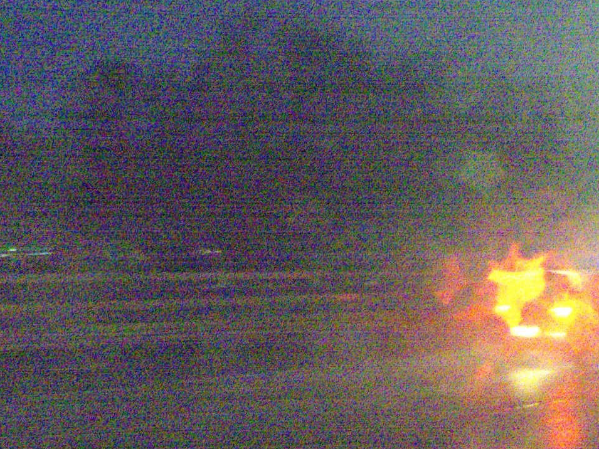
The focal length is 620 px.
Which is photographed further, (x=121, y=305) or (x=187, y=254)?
(x=187, y=254)

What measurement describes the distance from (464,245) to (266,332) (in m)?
33.1

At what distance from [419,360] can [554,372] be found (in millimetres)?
1916

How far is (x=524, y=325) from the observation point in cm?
796

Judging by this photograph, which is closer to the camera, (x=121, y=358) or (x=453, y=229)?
(x=121, y=358)

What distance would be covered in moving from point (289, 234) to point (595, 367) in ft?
114

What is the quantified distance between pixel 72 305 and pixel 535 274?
6.80 m

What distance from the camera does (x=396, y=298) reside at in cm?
1174

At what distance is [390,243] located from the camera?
4276cm

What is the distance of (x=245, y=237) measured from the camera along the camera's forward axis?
4543cm

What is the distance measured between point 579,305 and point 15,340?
7.92 meters

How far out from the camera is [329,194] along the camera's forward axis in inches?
1661

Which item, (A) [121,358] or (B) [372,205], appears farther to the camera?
(B) [372,205]

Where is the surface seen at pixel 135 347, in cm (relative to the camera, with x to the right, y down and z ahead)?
(-249, 183, 1003)

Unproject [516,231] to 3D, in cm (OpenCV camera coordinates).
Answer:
(1602, 43, 4390)

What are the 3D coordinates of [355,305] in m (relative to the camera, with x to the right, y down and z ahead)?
(1.24, 1.69, 13.44)

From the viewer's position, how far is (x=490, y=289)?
801cm

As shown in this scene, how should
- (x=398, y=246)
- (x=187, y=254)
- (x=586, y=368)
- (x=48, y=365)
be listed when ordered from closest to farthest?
(x=586, y=368) < (x=48, y=365) < (x=398, y=246) < (x=187, y=254)

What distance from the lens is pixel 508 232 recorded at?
144 feet

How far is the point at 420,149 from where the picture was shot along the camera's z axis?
154 feet

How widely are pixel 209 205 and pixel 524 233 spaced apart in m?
23.2

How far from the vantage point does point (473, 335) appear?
8.06m

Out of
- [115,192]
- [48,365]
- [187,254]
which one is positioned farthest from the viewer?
[115,192]
